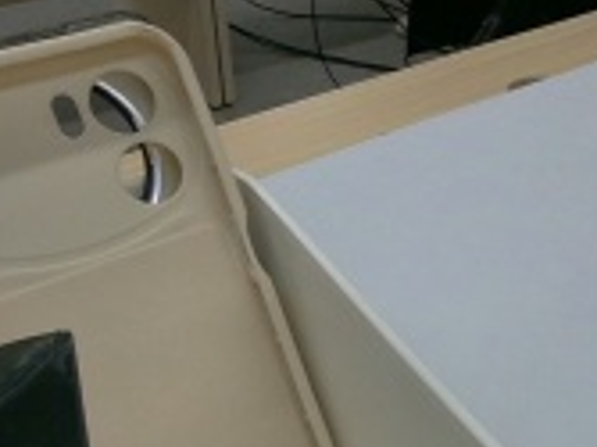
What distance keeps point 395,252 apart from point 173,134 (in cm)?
16.3

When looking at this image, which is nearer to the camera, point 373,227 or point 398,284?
point 398,284

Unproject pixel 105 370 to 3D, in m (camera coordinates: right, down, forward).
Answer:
(-0.053, 0.041, 0.221)

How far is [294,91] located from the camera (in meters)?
1.931

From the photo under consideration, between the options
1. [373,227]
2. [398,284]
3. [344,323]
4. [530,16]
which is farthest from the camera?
[530,16]

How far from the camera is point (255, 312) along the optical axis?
0.776 feet

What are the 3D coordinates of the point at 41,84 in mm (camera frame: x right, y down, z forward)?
(-68, -37, 225)

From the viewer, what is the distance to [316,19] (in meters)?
2.164

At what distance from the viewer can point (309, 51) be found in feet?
6.891

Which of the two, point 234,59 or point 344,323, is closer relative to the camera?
point 344,323

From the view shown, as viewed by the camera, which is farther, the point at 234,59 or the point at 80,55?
the point at 234,59

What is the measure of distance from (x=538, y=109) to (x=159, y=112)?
0.311 metres

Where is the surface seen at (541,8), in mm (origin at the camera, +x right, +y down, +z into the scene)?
(477, -418, 1508)

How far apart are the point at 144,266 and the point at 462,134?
0.277m

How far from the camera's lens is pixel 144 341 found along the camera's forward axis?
8.89 inches

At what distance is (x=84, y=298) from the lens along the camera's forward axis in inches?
8.76

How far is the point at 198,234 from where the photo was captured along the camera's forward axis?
0.235 metres

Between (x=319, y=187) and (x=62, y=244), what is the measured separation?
21.0 cm

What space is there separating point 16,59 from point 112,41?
0.083ft

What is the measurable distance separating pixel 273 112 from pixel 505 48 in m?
0.202

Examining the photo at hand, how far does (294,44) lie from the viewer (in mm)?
2142

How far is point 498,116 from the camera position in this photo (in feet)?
1.558

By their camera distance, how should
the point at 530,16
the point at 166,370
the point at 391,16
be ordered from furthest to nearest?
the point at 391,16 → the point at 530,16 → the point at 166,370
